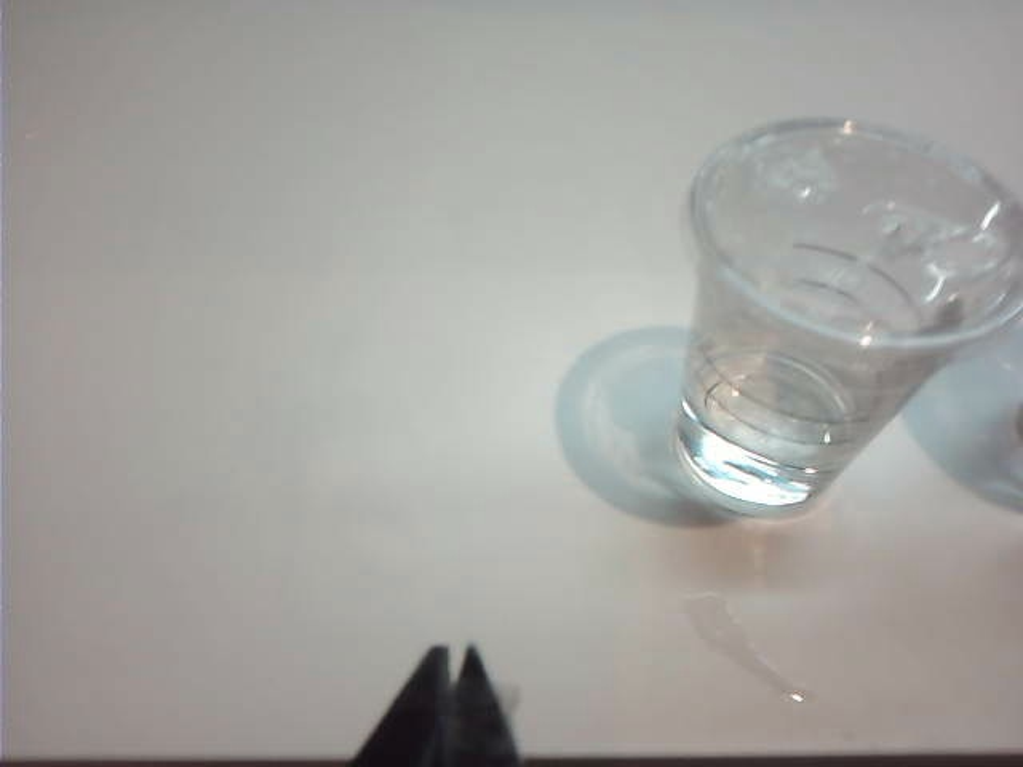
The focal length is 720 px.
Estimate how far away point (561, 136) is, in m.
0.438
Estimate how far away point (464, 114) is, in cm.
45.2
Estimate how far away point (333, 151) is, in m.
0.430
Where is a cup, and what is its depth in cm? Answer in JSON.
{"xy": [857, 246], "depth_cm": 20.2}
